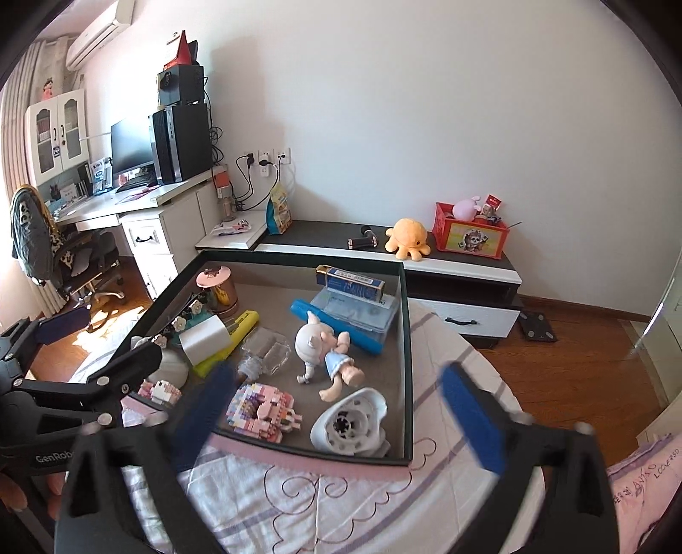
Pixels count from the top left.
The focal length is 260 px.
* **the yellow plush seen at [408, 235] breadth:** 162 millimetres.
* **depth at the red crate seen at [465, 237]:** 1060 millimetres.
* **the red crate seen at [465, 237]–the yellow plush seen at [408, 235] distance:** 286 millimetres.
